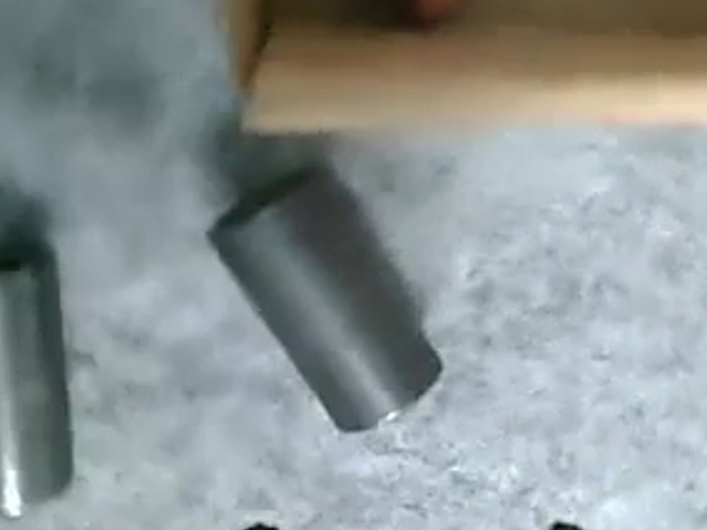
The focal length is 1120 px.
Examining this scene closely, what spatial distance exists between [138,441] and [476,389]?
0.051 meters

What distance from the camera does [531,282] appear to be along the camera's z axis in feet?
0.536

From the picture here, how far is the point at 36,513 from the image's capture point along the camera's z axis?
169mm

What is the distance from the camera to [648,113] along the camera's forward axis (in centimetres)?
10.7

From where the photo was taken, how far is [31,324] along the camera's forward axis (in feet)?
0.491

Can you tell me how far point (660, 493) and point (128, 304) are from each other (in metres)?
0.086

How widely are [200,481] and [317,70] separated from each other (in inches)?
3.24

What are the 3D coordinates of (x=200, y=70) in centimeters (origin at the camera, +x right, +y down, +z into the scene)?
(-2.1, -2.6, 15.4)

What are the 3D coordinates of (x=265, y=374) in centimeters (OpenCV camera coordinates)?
(-1.3, 1.6, 16.5)

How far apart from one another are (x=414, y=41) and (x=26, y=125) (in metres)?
0.055

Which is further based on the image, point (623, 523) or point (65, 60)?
point (623, 523)

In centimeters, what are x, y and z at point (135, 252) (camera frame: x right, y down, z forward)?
(-3.1, -0.2, 15.9)

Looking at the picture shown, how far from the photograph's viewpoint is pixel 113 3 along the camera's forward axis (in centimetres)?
15.1

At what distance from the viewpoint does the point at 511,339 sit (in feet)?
0.542

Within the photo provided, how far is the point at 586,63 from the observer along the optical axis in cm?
11.7

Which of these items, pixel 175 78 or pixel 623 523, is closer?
pixel 175 78

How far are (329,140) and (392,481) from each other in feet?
0.173

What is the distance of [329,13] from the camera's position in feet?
0.496

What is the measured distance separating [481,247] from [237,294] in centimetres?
3.6

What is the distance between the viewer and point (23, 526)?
16.9 centimetres
